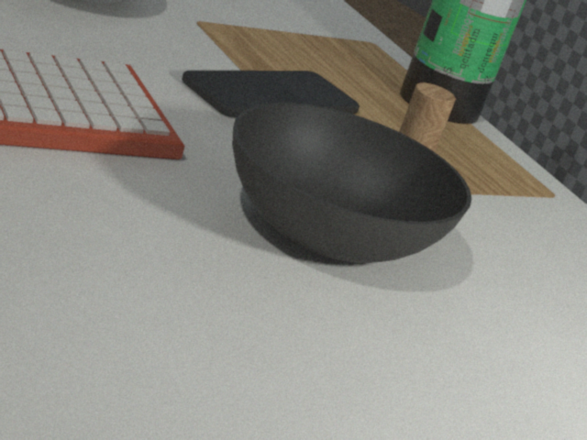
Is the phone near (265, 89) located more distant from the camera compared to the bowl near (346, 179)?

Yep

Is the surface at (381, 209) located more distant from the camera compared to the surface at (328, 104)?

Nope

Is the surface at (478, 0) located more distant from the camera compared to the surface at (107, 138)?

Yep

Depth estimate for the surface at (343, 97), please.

0.994 metres, roughly.

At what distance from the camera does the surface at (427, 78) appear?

It's about 1.035 metres away.

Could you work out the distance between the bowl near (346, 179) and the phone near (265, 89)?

Around 0.162 metres, point to point.

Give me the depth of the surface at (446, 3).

1.012 metres or so.

